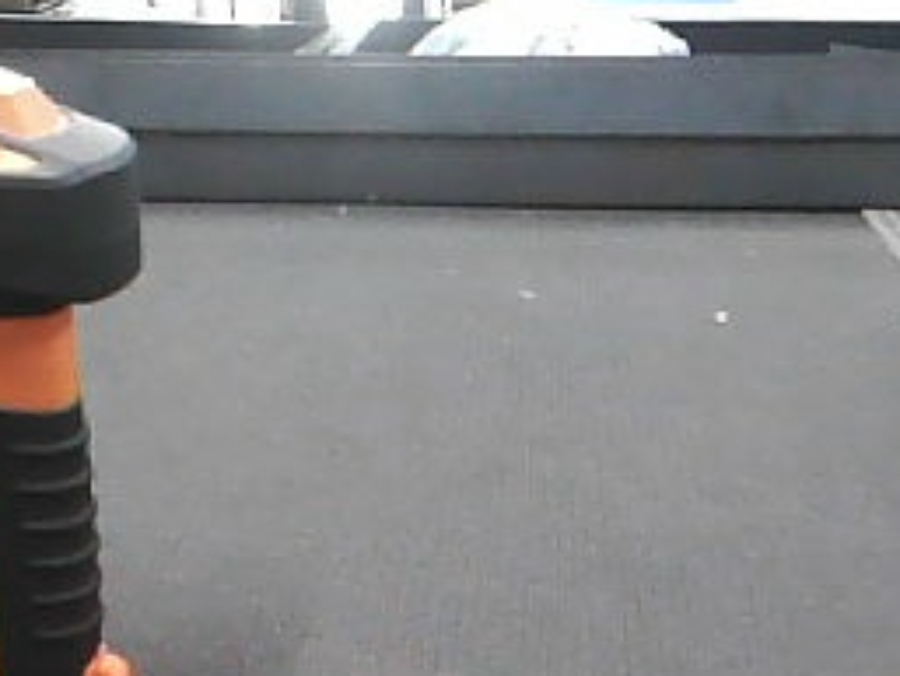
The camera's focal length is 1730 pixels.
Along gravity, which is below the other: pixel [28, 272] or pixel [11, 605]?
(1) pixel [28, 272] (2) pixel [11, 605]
2

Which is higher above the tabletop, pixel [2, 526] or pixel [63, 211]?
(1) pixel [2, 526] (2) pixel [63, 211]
2

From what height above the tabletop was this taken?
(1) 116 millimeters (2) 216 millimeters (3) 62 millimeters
2

